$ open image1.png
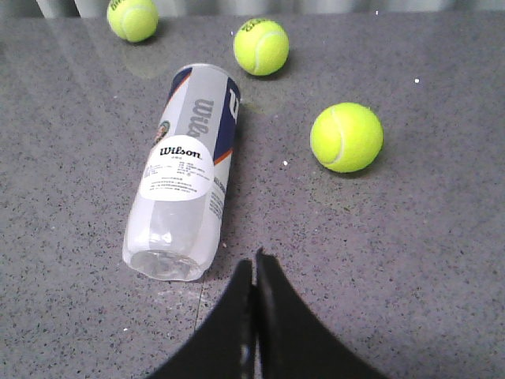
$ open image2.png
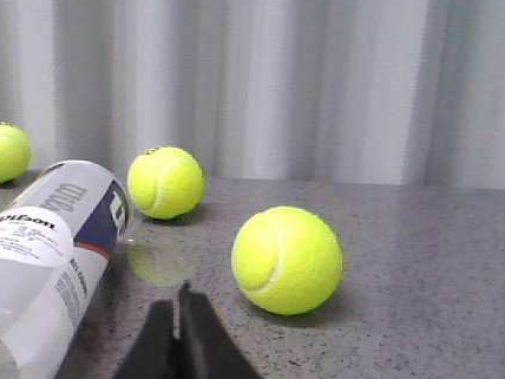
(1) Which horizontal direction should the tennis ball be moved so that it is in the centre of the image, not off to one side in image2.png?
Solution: right
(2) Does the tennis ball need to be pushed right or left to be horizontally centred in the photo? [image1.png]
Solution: left
